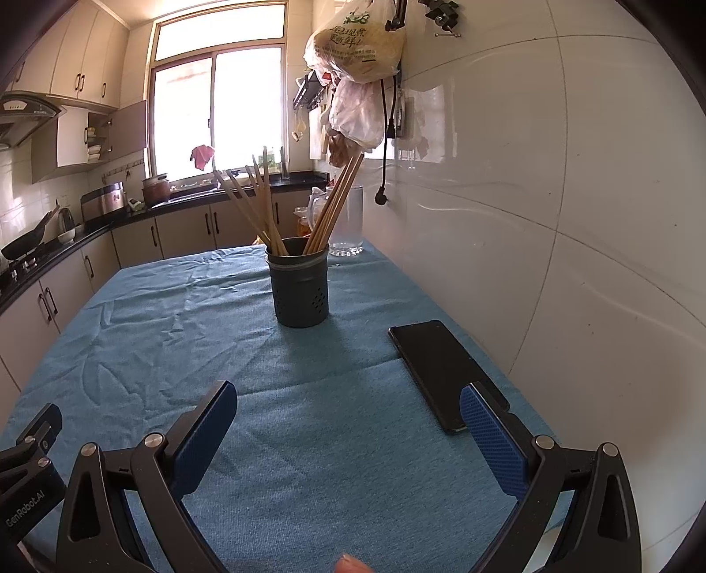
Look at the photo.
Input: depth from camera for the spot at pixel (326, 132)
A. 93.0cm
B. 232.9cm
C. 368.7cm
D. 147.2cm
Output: A. 93.0cm
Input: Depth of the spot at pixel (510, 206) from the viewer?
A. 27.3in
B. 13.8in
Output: B. 13.8in
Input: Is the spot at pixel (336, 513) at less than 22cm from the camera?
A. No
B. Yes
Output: B. Yes
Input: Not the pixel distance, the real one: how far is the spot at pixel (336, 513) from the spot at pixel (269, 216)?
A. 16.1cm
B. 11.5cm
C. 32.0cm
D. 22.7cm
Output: C. 32.0cm
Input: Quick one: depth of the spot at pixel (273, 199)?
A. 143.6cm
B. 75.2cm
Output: A. 143.6cm
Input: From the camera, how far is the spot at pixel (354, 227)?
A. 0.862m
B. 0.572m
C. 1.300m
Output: B. 0.572m
